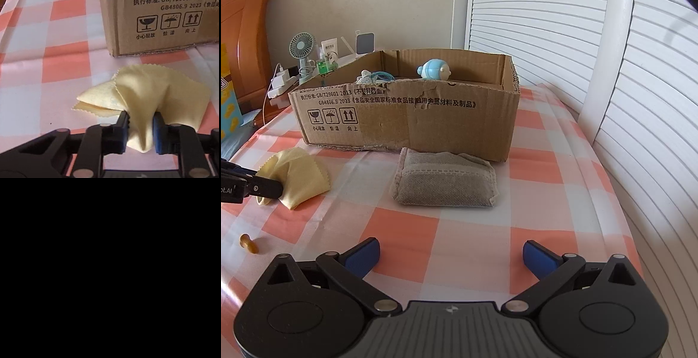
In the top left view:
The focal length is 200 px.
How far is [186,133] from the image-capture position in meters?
0.085

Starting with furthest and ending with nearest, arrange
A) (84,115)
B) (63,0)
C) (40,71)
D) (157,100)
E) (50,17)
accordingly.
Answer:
1. (63,0)
2. (50,17)
3. (40,71)
4. (84,115)
5. (157,100)

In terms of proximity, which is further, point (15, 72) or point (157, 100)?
point (15, 72)

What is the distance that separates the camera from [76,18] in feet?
0.848

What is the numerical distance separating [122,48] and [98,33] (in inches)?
2.20

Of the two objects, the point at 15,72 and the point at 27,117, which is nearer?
the point at 27,117

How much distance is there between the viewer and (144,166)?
146 mm

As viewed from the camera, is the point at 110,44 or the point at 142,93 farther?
the point at 110,44

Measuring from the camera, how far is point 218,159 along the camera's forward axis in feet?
0.223

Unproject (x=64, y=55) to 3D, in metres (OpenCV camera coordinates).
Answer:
(-0.052, -0.038, 0.219)

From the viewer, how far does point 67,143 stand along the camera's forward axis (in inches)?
3.44

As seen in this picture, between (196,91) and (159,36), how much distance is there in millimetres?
69

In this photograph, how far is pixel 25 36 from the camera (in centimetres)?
24.3

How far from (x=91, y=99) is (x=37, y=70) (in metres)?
0.083

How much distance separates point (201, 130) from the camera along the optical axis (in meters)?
0.145

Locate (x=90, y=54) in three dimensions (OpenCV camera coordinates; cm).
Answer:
(-2.1, -3.8, 21.7)

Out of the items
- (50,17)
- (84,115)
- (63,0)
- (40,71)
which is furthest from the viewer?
(63,0)

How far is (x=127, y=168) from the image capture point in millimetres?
147

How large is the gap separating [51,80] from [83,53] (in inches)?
1.86

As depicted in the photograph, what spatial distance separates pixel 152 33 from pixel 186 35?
40 mm

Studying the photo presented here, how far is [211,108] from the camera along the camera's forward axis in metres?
0.165

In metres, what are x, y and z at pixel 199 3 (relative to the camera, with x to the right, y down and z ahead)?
(0.083, -0.079, 0.158)

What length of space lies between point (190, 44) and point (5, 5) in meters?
0.324
